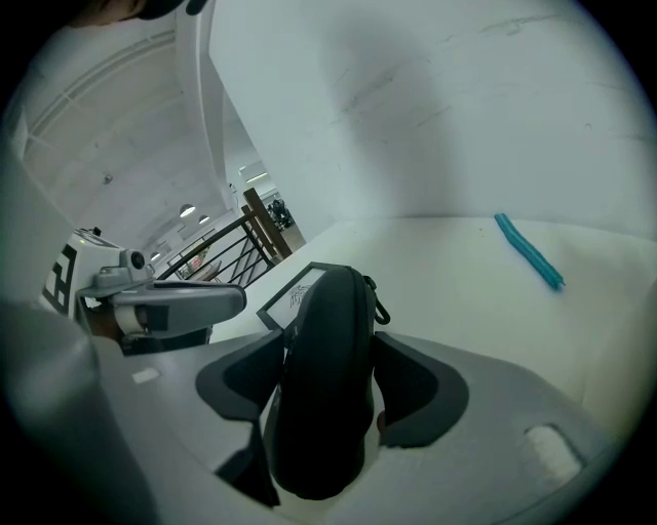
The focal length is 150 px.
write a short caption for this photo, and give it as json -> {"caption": "gripper holding a dark object above a white surface"}
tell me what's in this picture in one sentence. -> a wide-angle view from a gripper shows a dark rounded object between its jaws over a white surface, with a teal stick-like item to the right and a railing in the background.
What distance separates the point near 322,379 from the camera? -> about 3.1 inches
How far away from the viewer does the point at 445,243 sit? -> about 8.0 inches
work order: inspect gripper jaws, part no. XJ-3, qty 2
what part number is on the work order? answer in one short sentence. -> the part number is XJ-3.
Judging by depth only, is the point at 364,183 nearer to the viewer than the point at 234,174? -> yes
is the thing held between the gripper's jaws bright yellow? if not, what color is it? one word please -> black
